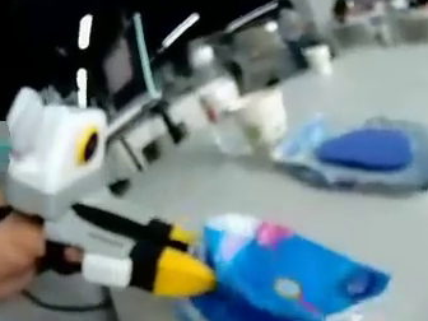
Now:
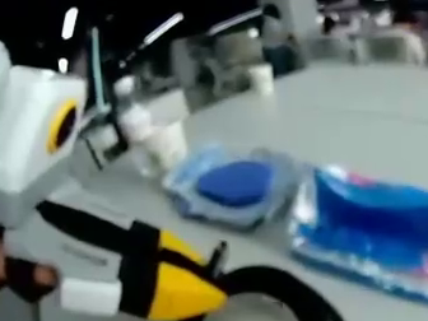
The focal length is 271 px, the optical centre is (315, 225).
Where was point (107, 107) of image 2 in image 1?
[158, 94]
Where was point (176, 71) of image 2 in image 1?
[200, 70]
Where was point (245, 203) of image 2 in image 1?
[390, 166]
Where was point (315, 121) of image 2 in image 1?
[407, 95]
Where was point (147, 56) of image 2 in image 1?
[165, 60]
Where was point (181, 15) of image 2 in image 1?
[197, 15]
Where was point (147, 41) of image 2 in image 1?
[165, 44]
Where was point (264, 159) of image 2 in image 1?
[389, 128]
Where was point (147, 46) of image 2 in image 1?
[165, 49]
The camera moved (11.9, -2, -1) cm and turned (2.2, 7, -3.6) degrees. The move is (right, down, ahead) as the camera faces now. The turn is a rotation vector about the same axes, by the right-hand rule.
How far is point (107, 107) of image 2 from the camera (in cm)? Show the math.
Same point in image 1: (158, 94)
Lens distortion: too large to triangulate
Estimated depth ≈ 51.7 cm
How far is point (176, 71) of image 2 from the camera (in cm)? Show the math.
Same point in image 1: (200, 70)
Lens distortion: too large to triangulate
Estimated depth ≈ 377.6 cm
